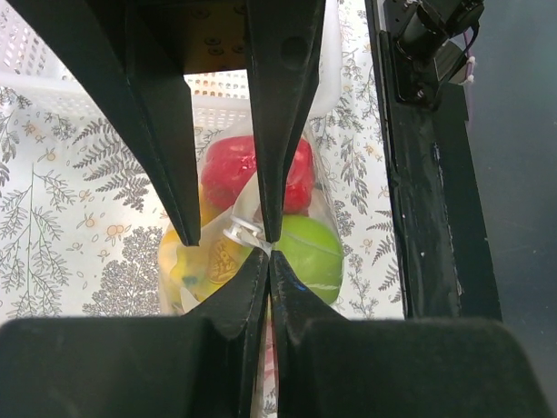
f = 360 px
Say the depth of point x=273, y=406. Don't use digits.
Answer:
seven centimetres
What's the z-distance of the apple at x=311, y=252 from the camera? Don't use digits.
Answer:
twenty-three centimetres
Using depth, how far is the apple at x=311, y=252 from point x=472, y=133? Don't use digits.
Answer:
forty-two centimetres
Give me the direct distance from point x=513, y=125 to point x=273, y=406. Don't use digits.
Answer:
sixty-two centimetres
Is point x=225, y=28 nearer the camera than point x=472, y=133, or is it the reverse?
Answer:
point x=225, y=28
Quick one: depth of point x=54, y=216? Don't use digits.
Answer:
thirty-six centimetres
